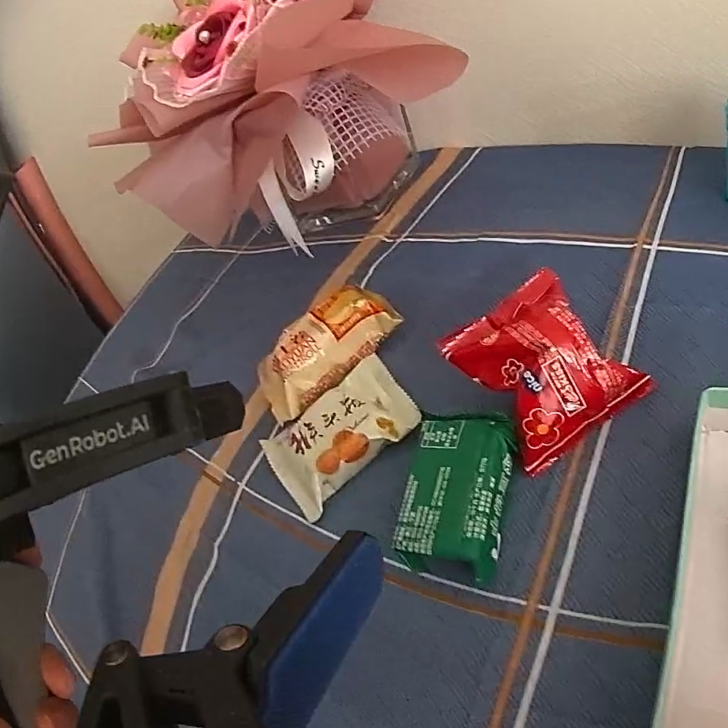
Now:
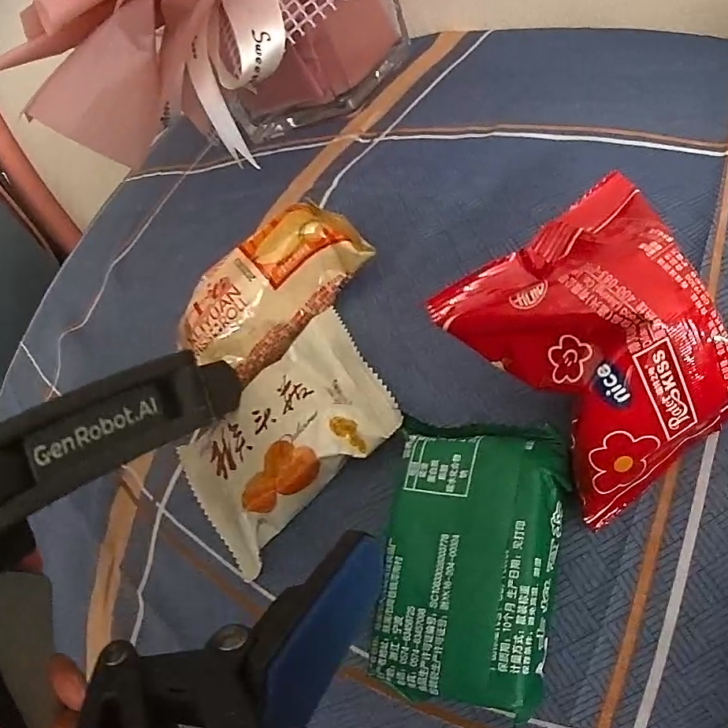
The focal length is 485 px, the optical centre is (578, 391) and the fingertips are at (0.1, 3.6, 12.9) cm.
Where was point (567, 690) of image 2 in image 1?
[511, 572]
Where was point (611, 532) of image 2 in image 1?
[542, 478]
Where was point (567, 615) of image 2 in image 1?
[513, 526]
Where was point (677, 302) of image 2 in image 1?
[568, 338]
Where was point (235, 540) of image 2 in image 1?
[304, 497]
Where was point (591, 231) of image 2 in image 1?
[527, 303]
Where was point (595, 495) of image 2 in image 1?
[529, 450]
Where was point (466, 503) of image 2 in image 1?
[455, 451]
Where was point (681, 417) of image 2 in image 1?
[574, 402]
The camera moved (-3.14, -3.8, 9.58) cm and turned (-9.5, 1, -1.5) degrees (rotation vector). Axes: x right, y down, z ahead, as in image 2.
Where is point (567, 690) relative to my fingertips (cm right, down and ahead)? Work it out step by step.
Same point in image 1: (511, 572)
Lens distortion: too large to triangulate
Depth by eye ≈ 11.6 cm
Right of the camera ≈ -0.3 cm
Down from the camera ≈ 8.3 cm
From the fingertips = (right, down, depth) − fingertips = (-0.3, 8.3, 11.6) − (0.1, 3.6, 12.9) = (-0.4, 4.7, -1.3) cm
Between the fingers? no
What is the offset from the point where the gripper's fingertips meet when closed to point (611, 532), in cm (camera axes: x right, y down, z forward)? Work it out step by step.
Same point in image 1: (542, 478)
Lens distortion: small
With the camera's turn undone = (542, 478) rotated by (9.5, -1, 1.5) degrees = (533, 396)
Shift in y = 396 − 532 = -136 px
Pixels from centre = 396 − 391 = 5 px
Depth = (focal length × move down − pixels from centre × move ahead) ÷ shift = (485 × (-3.8) − 5 × 9.58) ÷ (-136) = (-1843 − 47.9) ÷ (-136) = -1890.9 ÷ (-136) = 13.9 cm
Right of the camera = (x − centre x) × depth ÷ focal length = (611 − 578) × 13.9 ÷ 485 = 0.9 cm
Down from the camera = (y − centre y) × depth ÷ focal length = (532 − 391) × 13.9 ÷ 485 = 4.0 cm
From the fingertips = (right, down, depth) − fingertips = (0.9, 4.0, 13.9) − (0.1, 3.6, 12.9) = (0.8, 0.4, 1.0) cm
Between the fingers? maybe
